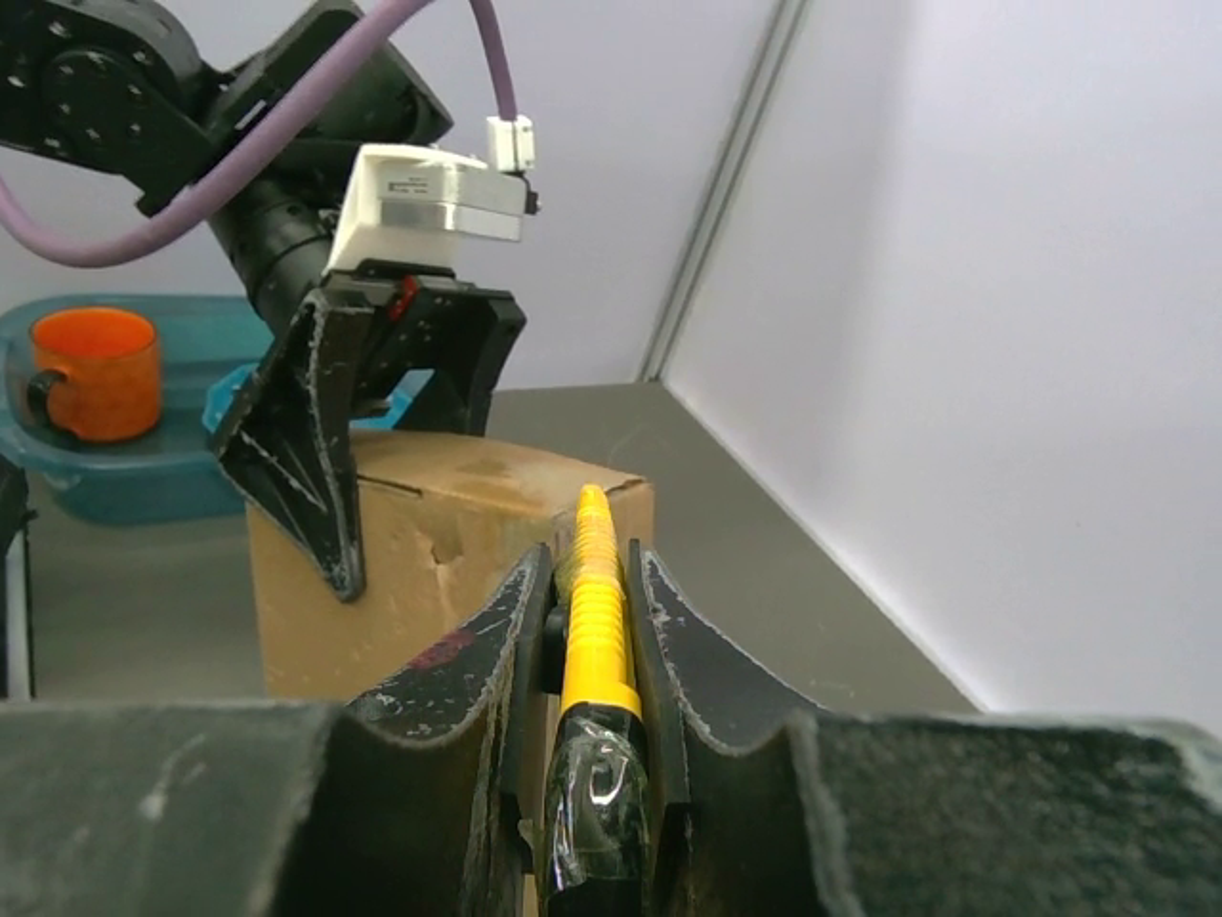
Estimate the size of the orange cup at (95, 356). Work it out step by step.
True size ≈ 11.7 cm
Endpoints: (95, 306), (95, 442)
Size in the image = 442 - 306 = 136 px
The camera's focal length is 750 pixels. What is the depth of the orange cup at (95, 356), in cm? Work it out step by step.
Distance = focal length * true size / size in the image = 750 * 11.7 / 136 = 64.5 cm
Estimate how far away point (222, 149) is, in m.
0.29
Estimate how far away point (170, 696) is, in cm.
48.0
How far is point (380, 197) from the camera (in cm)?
26.5
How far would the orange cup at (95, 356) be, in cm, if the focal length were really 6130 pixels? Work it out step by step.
Distance = focal length * true size / size in the image = 6130 * 11.7 / 136 = 527.4 cm
